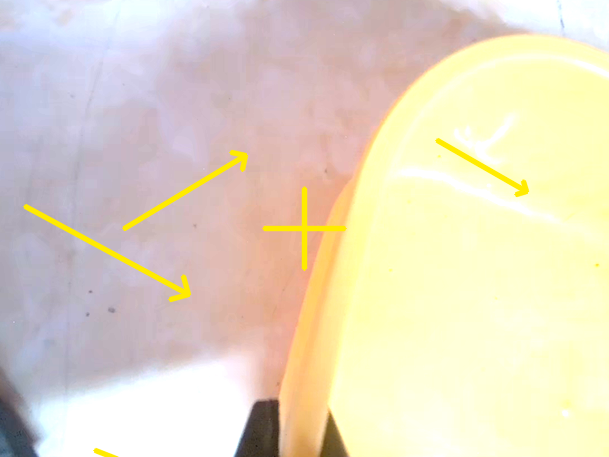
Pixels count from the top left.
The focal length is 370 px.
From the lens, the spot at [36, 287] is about 11.2 cm away.
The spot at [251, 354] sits 13.9 cm from the camera.
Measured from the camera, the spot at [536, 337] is 16.1 cm away.
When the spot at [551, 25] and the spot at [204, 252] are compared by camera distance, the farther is the spot at [551, 25].
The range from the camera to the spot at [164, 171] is 12.7 cm.
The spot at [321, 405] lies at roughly 7.4 cm from the camera.
